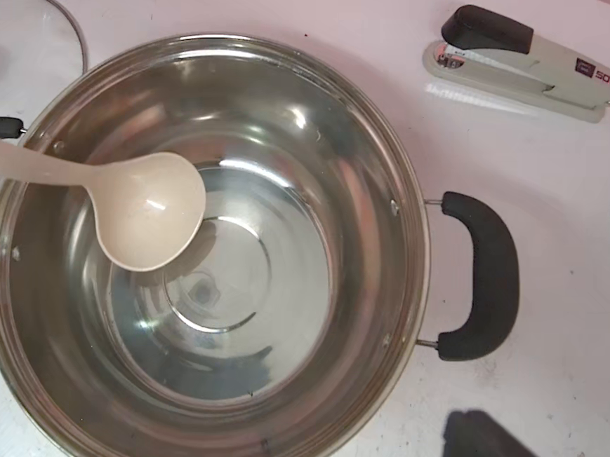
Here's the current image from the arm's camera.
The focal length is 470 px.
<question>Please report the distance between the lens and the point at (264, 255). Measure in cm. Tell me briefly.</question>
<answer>About 39.1 centimeters from the camera.</answer>
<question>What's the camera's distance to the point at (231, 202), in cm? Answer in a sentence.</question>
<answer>It's roughly 39.9 centimeters from the lens.</answer>
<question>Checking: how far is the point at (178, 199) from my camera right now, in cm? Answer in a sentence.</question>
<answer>It's about 36.4 centimeters away.</answer>
